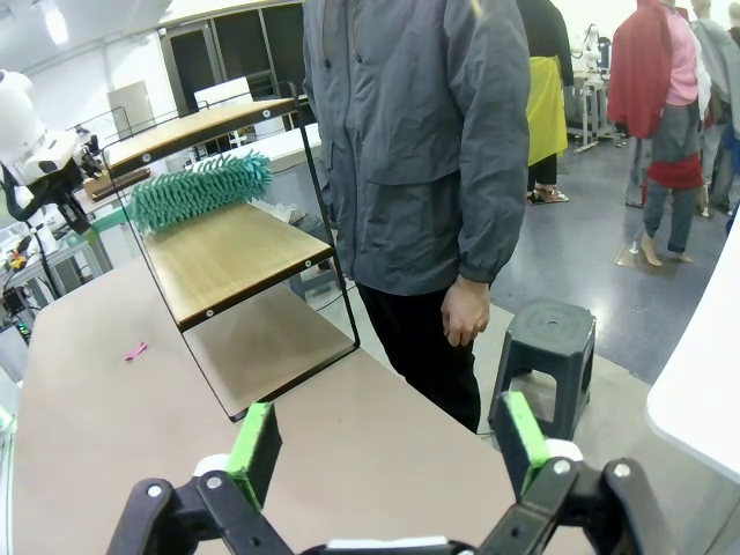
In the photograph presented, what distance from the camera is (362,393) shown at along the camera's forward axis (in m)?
0.514

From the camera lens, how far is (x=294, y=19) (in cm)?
636.4

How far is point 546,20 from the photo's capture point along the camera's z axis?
7.001 feet

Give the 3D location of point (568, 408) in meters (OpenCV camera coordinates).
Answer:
(0.585, 0.352, 1.103)

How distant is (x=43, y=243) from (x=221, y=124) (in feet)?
7.302

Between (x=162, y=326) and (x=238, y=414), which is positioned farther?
(x=162, y=326)

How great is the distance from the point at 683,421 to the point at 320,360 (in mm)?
479

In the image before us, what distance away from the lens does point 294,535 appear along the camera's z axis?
0.360 metres

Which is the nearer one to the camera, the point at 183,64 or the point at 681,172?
the point at 681,172

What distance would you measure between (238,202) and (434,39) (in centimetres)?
48.0

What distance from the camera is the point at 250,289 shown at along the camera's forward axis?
459 mm

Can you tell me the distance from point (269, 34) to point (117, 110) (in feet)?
9.899

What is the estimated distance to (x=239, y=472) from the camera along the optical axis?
0.100 m

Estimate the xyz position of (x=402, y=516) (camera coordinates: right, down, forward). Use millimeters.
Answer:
(32, 219, 362)

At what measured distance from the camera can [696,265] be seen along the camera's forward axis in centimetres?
178.2

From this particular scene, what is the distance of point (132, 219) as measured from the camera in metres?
0.684

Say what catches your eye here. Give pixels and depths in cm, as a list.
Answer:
- duster [204, 189]: 73.8 cm
- grey jacket [428, 139]: 56.7 cm

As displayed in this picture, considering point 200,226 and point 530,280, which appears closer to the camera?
point 200,226
